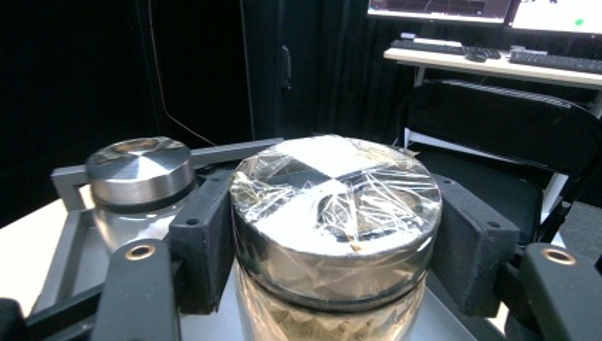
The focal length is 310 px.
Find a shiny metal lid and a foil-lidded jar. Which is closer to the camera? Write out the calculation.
Shiny metal lid: at (141, 171), depth ≈ 15.6 cm
Foil-lidded jar: at (337, 195), depth ≈ 8.1 cm
Compare the depths: 8.1 < 15.6
Closer: foil-lidded jar
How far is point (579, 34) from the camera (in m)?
1.477
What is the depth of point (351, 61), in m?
2.180
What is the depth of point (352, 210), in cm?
7.6
